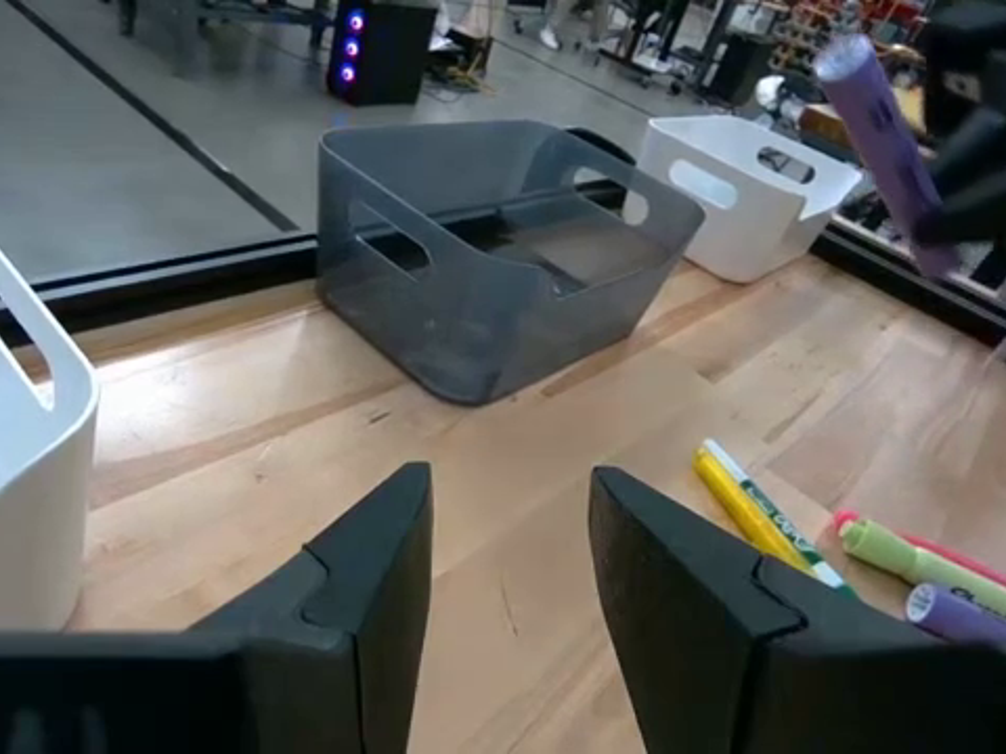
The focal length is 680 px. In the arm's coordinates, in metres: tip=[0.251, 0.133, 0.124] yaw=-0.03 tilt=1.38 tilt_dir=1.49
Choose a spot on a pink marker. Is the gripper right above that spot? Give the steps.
Pink marker: at (845, 514)
Spot straight below the gripper: below the image
Error right in the image ≈ 0.212 m
Error up in the image ≈ 0.163 m
Image right, in the arm's axes = (cos(yaw), sin(yaw)) = (cos(-0.03), sin(-0.03)) = (1.000, -0.030)
Image up, in the arm's axes = (-sin(yaw), cos(yaw)) = (0.030, 1.000)
Move = error right × image right + error up × image up = 0.212 × (1.000, -0.030) + 0.163 × (0.030, 1.000) = (0.217, 0.157) m
New position = tip + move = (0.251, 0.133) + (0.217, 0.157) = (0.468, 0.290) m
Length of the move = √(0.217² + 0.157²) = 0.268 m
Lined up (within 0.02 m)? 0.268 ≥ 0.02, so no
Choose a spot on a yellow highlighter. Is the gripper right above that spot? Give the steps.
Yellow highlighter: at (753, 522)
Spot straight below the gripper: below the image
Error right in the image ≈ 0.154 m
Error up in the image ≈ 0.142 m
Image right, in the arm's axes = (cos(yaw), sin(yaw)) = (cos(-0.03), sin(-0.03)) = (1.000, -0.030)
Image up, in the arm's axes = (-sin(yaw), cos(yaw)) = (0.030, 1.000)
Move = error right × image right + error up × image up = 0.154 × (1.000, -0.030) + 0.142 × (0.030, 1.000) = (0.158, 0.137) m
New position = tip + move = (0.251, 0.133) + (0.158, 0.137) = (0.409, 0.270) m
Length of the move = √(0.158² + 0.137²) = 0.209 m
Lined up (within 0.02 m)? 0.209 ≥ 0.02, so no
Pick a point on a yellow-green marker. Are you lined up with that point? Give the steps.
Yellow-green marker: at (715, 449)
Spot straight below the gripper: below the image
Error right in the image ≈ 0.147 m
Error up in the image ≈ 0.185 m
Image right, in the arm's axes = (cos(yaw), sin(yaw)) = (cos(-0.03), sin(-0.03)) = (1.000, -0.030)
Image up, in the arm's axes = (-sin(yaw), cos(yaw)) = (0.030, 1.000)
Move = error right × image right + error up × image up = 0.147 × (1.000, -0.030) + 0.185 × (0.030, 1.000) = (0.153, 0.181) m
New position = tip + move = (0.251, 0.133) + (0.153, 0.181) = (0.404, 0.314) m
Length of the move = √(0.153² + 0.181²) = 0.237 m
Lined up (within 0.02 m)? 0.237 ≥ 0.02, so no
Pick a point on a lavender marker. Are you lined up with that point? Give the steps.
Lavender marker: at (849, 74)
Spot straight below the gripper: below the image
Error right in the image ≈ 0.108 m
Error up in the image ≈ 0.174 m
Image right, in the arm's axes = (cos(yaw), sin(yaw)) = (cos(-0.03), sin(-0.03)) = (1.000, -0.030)
Image up, in the arm's axes = (-sin(yaw), cos(yaw)) = (0.030, 1.000)
Move = error right × image right + error up × image up = 0.108 × (1.000, -0.030) + 0.174 × (0.030, 1.000) = (0.113, 0.171) m
New position = tip + move = (0.251, 0.133) + (0.113, 0.171) = (0.364, 0.304) m
Length of the move = √(0.113² + 0.171²) = 0.205 m
Lined up (within 0.02 m)? 0.205 ≥ 0.02, so no
